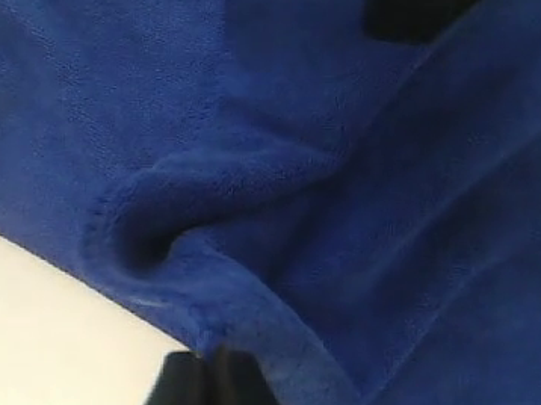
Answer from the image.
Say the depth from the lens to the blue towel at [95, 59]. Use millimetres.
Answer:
Approx. 257 millimetres.
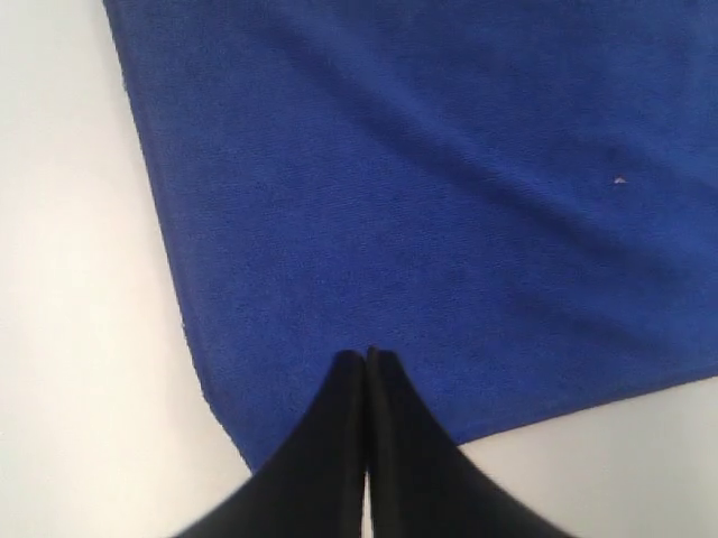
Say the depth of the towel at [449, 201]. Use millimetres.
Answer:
Approx. 249 millimetres.
